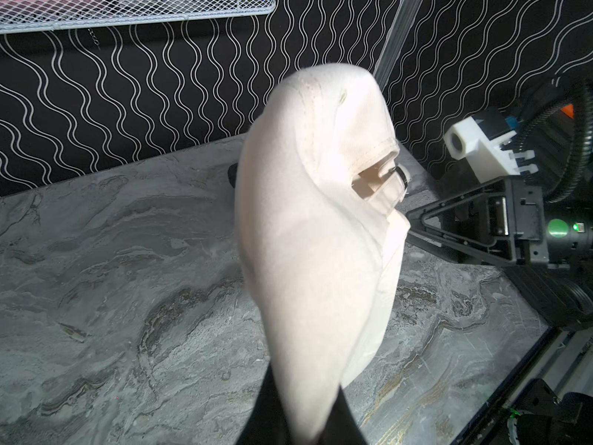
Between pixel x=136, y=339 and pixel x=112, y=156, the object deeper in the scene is pixel x=112, y=156.
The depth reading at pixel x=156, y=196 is 20.4 in.
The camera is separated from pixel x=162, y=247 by 18.6 in.
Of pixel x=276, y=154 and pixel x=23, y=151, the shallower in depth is pixel x=276, y=154.
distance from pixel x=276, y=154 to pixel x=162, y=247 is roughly 18.1 in
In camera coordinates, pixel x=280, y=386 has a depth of 2.8 in.
